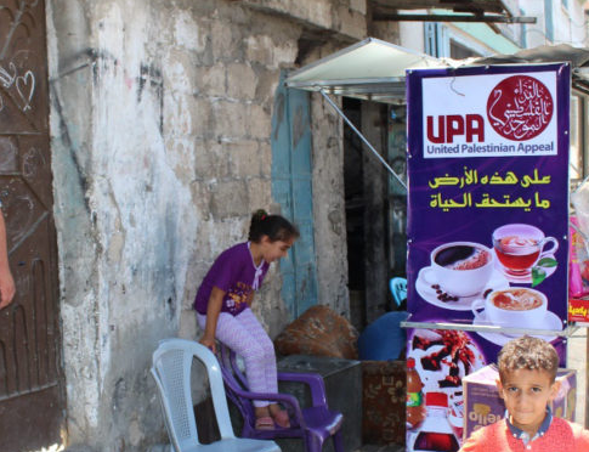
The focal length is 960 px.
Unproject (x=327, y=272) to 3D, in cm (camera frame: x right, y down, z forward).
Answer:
(26, 37, 761)

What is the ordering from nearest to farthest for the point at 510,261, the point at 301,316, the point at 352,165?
1. the point at 510,261
2. the point at 301,316
3. the point at 352,165

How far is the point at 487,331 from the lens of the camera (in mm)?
4463

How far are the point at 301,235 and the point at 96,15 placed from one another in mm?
2977

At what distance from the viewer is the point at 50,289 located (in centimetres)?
470

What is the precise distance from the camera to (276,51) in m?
6.69

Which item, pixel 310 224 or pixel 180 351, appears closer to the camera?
pixel 180 351

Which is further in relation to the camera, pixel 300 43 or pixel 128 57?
pixel 300 43

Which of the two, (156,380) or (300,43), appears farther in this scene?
(300,43)

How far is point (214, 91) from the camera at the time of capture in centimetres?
587

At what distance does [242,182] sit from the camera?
6.21 metres

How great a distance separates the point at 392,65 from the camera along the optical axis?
19.0 ft

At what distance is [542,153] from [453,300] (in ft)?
2.53

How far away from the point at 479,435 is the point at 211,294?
2.44m

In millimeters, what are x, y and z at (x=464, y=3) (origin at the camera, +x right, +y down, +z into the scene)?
(1467, -1927, 8655)

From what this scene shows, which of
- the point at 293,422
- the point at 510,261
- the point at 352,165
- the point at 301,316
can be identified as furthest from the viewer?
the point at 352,165

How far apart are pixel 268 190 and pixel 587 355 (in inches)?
93.4

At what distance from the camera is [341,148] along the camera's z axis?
7.84 meters

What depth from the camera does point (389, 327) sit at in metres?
6.84

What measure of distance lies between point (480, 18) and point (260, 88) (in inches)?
130

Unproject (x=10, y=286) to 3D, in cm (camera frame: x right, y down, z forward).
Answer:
(-117, 25, 390)

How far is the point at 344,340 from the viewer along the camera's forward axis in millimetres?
6637

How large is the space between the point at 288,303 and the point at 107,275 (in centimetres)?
237
